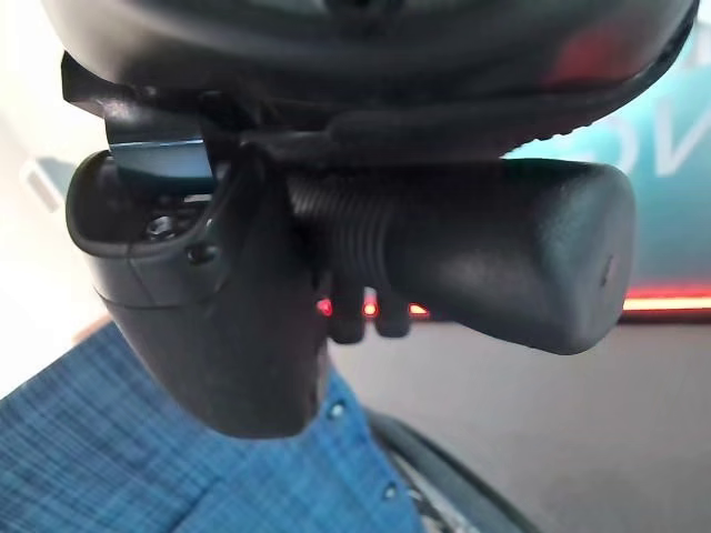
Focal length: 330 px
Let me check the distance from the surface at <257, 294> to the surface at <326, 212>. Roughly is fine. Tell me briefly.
Somewhere around 22 mm.
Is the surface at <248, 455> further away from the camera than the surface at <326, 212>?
Yes.
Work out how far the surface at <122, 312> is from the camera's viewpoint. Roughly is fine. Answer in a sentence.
That's 58 mm.
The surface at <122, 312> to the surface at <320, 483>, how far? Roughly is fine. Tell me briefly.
161 mm
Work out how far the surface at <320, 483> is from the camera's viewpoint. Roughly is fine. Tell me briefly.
Around 179 mm.
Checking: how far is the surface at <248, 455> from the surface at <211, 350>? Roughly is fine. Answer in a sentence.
I'd say 104 mm.
